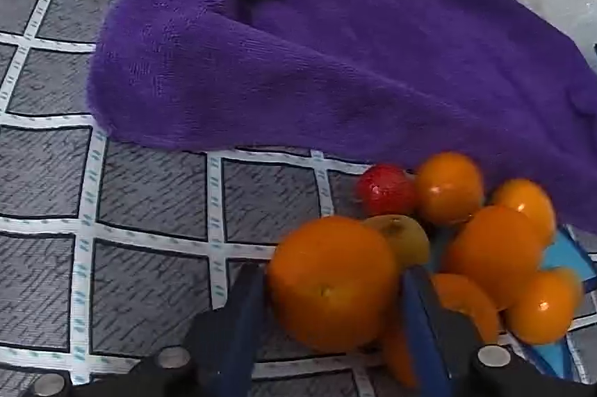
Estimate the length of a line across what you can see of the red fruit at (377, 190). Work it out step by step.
Real size ≈ 2.3 cm
Edges: (355, 190), (415, 190)
Size in pixels = 415 − 355 = 60 px
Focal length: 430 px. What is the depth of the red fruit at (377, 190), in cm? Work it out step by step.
Distance = focal length × real size / size in pixels = 430 × 2.3 / 60 = 16.5 cm
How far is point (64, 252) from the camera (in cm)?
10.3
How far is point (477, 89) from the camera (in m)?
0.262
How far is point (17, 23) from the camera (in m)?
0.133
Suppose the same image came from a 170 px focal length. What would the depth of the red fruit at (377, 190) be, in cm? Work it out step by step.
Distance = focal length × real size / size in pixels = 170 × 2.3 / 60 = 6.5 cm
